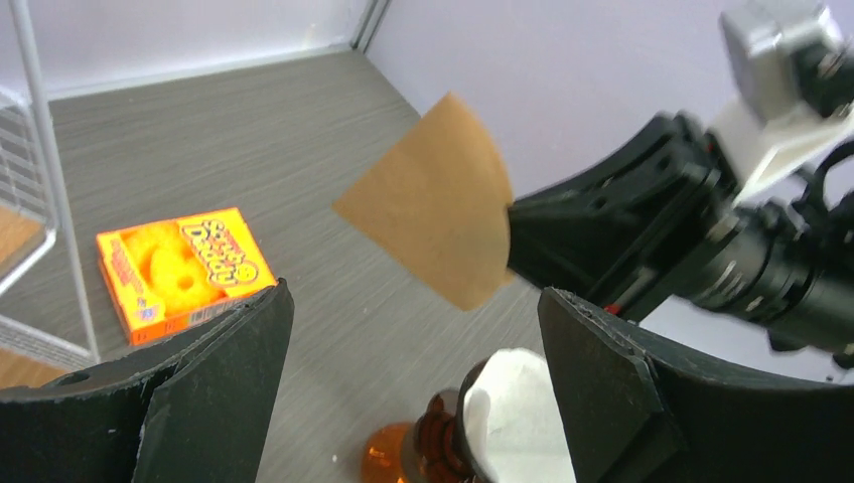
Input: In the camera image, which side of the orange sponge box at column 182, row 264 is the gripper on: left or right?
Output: right
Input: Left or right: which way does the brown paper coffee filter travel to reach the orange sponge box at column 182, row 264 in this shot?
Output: left
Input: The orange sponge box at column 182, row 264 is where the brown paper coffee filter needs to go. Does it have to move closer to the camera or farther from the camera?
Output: farther
